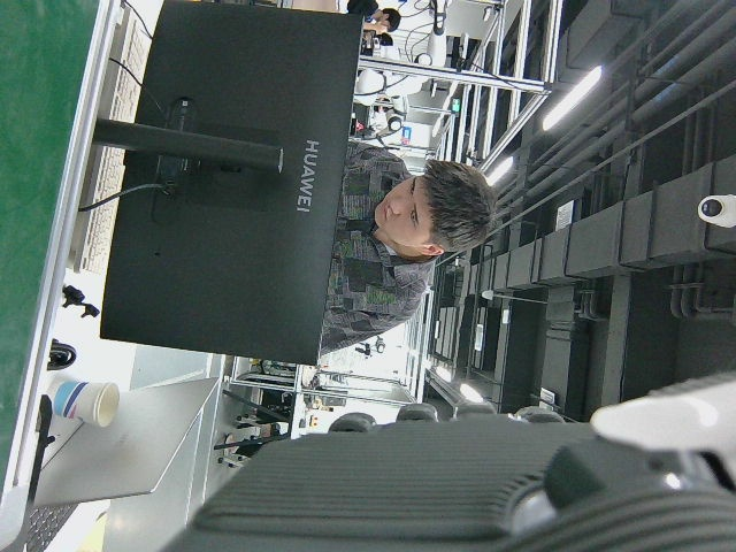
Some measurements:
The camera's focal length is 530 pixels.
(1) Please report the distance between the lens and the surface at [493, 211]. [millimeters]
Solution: 1005
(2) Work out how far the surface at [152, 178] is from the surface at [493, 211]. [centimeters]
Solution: 59.6
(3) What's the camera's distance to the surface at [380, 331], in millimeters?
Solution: 1298
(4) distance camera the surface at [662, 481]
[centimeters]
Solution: 7.4
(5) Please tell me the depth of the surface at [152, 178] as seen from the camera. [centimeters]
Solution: 79.7
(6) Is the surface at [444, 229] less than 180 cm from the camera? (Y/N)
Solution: Y
